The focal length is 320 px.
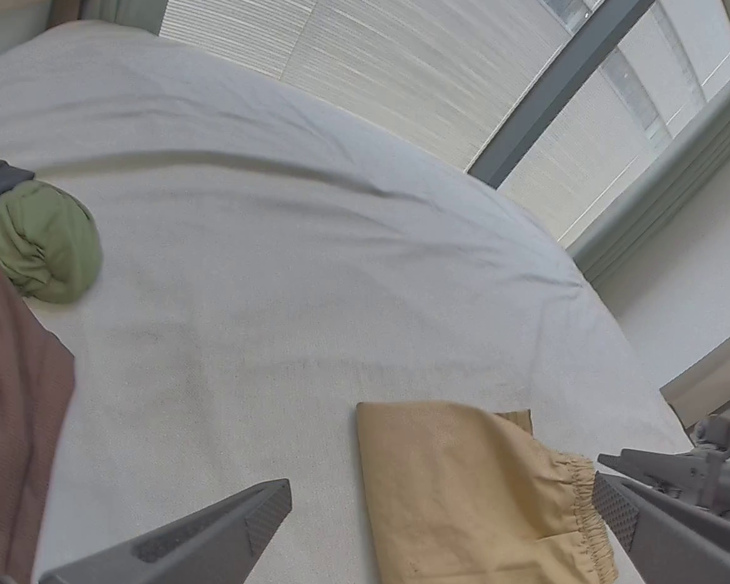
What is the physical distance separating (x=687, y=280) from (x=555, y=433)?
1723 millimetres

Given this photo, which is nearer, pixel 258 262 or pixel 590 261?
pixel 258 262

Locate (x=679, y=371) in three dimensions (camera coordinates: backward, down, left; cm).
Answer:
(-119.2, 40.6, -167.2)

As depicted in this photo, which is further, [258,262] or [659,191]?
[659,191]

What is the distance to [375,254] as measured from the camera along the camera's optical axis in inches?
18.90

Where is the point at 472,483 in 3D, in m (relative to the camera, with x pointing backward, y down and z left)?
(-0.231, 0.160, -0.084)

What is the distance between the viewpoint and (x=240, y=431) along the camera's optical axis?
0.771 ft

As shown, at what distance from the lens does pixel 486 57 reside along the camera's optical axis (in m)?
1.03

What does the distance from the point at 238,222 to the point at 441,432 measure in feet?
1.08

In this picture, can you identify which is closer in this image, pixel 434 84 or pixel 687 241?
pixel 434 84

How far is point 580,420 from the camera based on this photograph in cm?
41.9

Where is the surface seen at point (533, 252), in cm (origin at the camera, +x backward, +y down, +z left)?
(-94.3, -13.7, -53.1)

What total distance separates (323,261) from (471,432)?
0.27 metres

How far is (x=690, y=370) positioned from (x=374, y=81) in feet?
6.91

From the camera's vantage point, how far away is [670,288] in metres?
1.31

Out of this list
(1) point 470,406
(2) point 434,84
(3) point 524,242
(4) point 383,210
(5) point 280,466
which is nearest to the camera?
(5) point 280,466

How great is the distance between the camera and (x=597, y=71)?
0.96 m

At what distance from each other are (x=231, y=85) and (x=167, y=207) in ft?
1.77

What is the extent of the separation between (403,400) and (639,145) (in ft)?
5.82

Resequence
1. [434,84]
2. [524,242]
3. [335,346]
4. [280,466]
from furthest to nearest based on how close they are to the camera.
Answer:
[434,84] > [524,242] > [335,346] > [280,466]

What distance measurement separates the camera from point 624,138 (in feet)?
3.81

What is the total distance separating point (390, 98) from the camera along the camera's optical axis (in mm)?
1128

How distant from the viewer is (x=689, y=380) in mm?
1289
